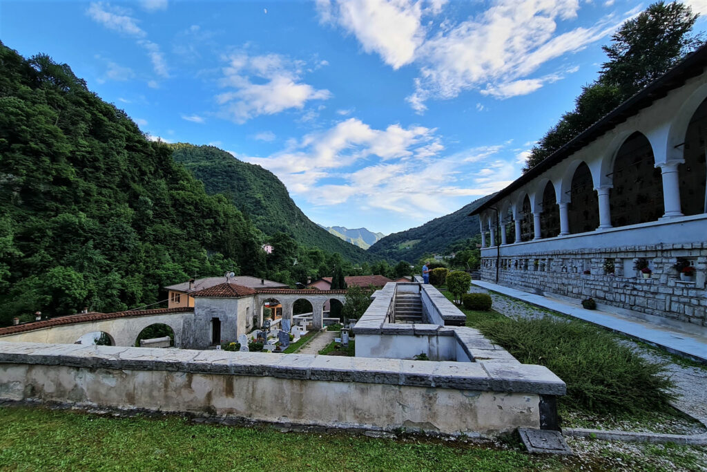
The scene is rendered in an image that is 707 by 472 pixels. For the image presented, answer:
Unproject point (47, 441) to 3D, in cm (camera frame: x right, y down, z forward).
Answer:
(-266, 179, 253)

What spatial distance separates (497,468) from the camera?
2094mm

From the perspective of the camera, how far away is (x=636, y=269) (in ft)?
31.0

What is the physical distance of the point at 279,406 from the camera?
282cm

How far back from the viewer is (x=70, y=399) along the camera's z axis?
3.22 m

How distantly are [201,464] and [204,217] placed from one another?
56083 millimetres

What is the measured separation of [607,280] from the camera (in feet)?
35.5

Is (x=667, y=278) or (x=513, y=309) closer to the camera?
(x=667, y=278)

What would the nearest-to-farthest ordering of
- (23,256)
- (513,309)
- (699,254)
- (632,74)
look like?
(699,254) < (513,309) < (632,74) < (23,256)

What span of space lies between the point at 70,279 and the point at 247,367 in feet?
109

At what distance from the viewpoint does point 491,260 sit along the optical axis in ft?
83.8

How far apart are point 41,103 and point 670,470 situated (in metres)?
55.4

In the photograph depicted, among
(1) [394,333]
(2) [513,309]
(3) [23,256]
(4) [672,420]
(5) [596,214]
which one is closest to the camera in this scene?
(4) [672,420]

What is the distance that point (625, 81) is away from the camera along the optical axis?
1917cm

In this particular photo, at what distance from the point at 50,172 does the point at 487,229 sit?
161 feet

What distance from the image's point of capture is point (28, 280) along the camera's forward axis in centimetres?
2655

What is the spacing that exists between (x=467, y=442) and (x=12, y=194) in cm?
4621

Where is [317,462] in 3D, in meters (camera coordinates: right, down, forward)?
(-0.27, 1.70, 2.18)

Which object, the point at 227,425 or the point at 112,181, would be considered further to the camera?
the point at 112,181

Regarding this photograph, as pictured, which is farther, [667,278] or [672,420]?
[667,278]

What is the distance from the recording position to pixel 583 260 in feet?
40.9

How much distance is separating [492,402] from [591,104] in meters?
24.8

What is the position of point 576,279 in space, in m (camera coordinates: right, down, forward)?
(9.85, 1.92, 12.80)
